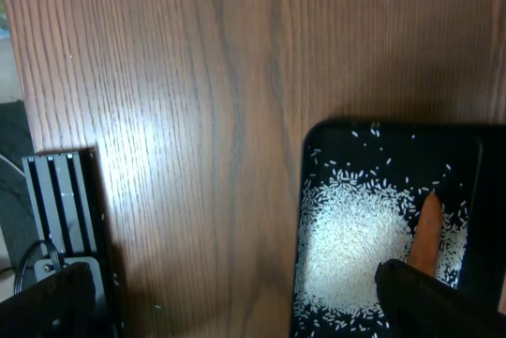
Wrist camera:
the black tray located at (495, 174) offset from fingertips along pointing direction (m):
0.176
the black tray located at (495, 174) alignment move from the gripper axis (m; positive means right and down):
[0.241, 0.053]
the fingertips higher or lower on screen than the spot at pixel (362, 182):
lower
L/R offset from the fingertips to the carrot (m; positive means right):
0.186
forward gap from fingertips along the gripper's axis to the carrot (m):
0.160
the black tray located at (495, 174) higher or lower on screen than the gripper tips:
higher
